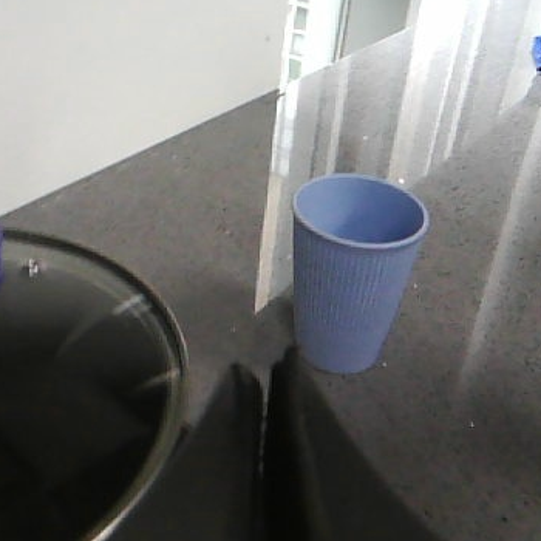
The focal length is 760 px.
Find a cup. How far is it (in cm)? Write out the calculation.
Position in the image: (385, 221)
Edges: (360, 175), (360, 370)
Size in pixels = 370 − 175 = 195 px
Physical size ≈ 12.4 cm
Depth = focal length × physical size ÷ size in pixels = 760 × 12.4 ÷ 195 = 48.3 cm
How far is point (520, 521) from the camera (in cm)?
40.0
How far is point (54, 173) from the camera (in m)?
0.629
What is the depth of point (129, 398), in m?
0.277
